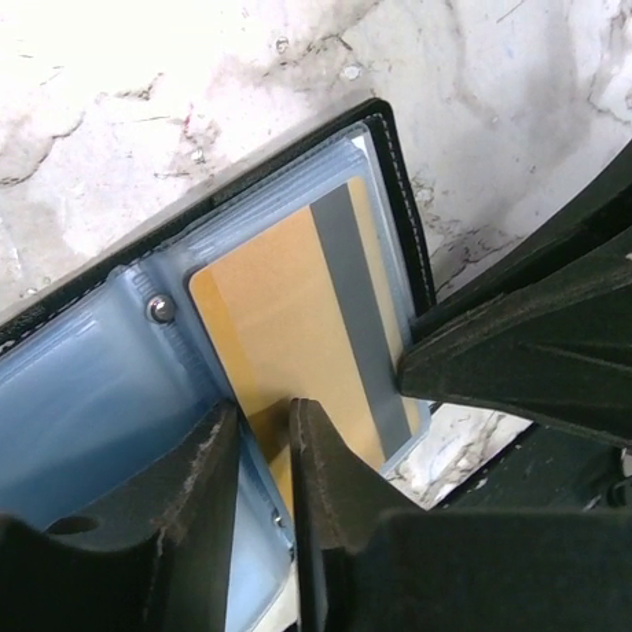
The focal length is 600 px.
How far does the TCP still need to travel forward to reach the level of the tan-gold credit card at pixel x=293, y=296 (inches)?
About 0.9 in along the axis.

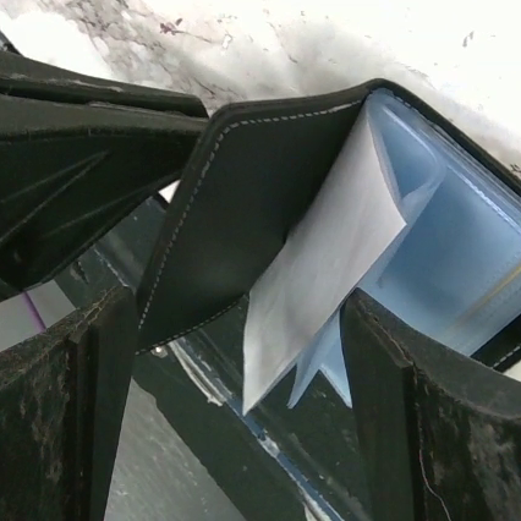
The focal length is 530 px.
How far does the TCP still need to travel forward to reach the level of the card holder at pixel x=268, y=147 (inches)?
About 1.0 in along the axis.

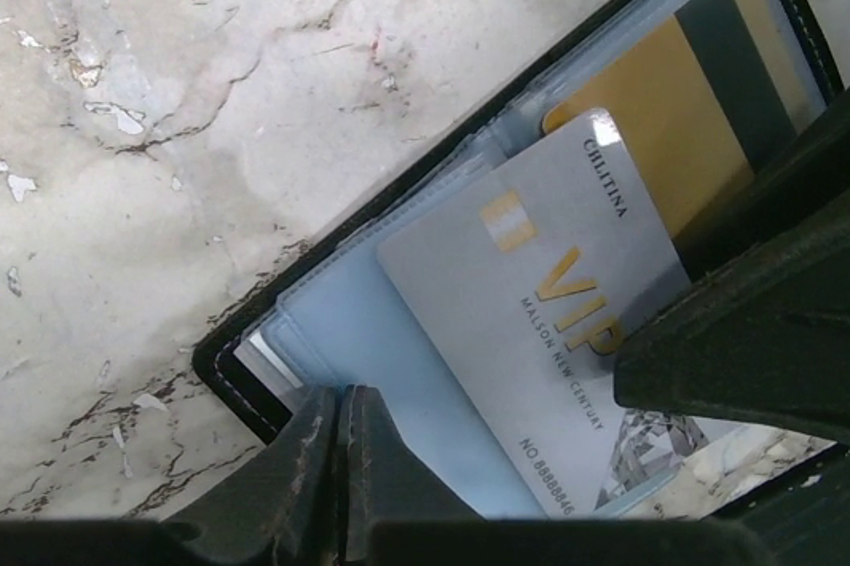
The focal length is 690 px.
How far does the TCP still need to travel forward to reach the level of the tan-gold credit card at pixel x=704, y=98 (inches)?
About 2.1 in along the axis.

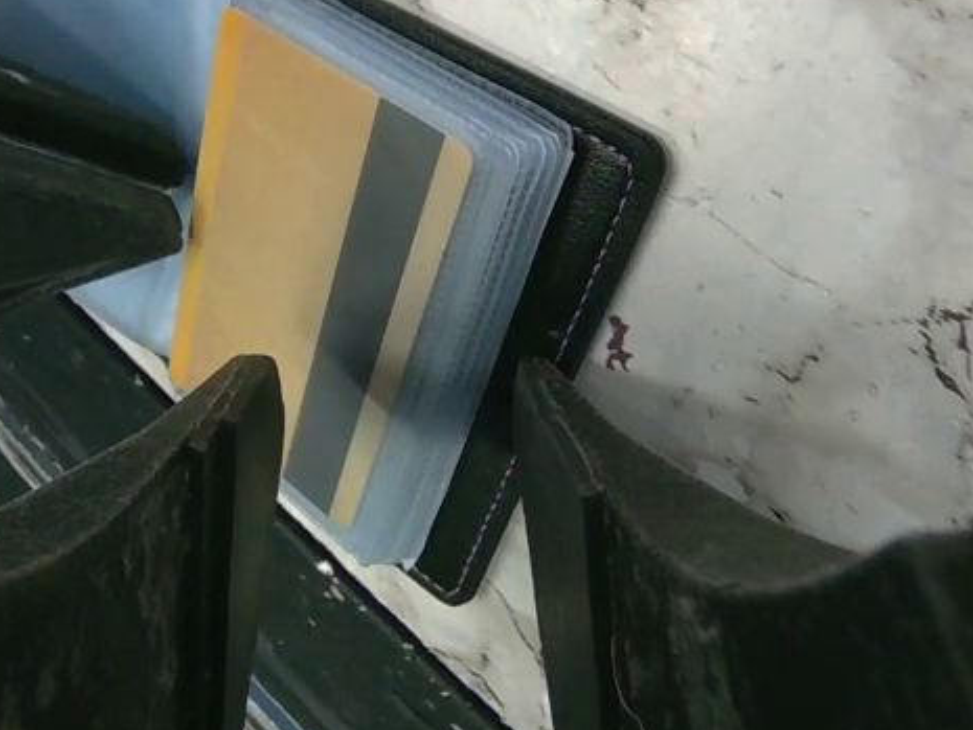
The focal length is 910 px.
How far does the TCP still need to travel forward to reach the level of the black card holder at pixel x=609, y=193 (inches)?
About 0.4 in along the axis.

